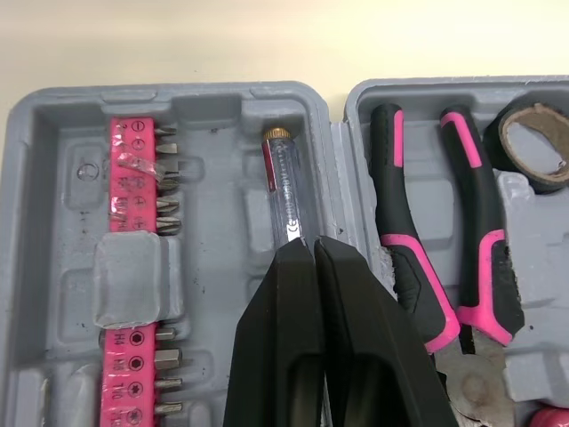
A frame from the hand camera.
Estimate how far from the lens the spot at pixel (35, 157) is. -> The scene depth at the spot at pixel (35, 157) is 4.9 in.
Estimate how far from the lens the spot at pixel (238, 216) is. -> The scene depth at the spot at pixel (238, 216) is 5.4 in.
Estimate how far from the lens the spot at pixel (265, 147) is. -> The scene depth at the spot at pixel (265, 147) is 5.5 in.
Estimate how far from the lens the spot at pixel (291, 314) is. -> The scene depth at the spot at pixel (291, 314) is 2.5 in.
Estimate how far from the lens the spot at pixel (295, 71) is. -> The scene depth at the spot at pixel (295, 71) is 6.5 in.
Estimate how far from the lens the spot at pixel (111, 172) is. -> The scene depth at the spot at pixel (111, 172) is 5.0 in.
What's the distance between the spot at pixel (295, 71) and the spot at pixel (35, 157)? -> Going straight from the spot at pixel (295, 71) to the spot at pixel (35, 157) covers 4.5 in.
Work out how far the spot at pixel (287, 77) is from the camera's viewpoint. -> The spot at pixel (287, 77) lies at roughly 6.5 in from the camera.
